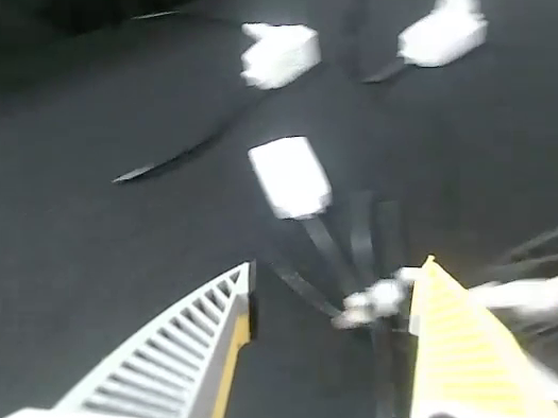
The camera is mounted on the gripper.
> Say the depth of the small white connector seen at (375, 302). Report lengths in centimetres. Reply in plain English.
Roughly 25.2 cm from the viewpoint.
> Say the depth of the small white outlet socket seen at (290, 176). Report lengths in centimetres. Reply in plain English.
Roughly 29.9 cm from the viewpoint.
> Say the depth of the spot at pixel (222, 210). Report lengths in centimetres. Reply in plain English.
Roughly 29.6 cm from the viewpoint.
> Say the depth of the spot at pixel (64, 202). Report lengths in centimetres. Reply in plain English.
Roughly 31.4 cm from the viewpoint.
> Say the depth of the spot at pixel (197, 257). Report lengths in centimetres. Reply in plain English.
Roughly 28.2 cm from the viewpoint.
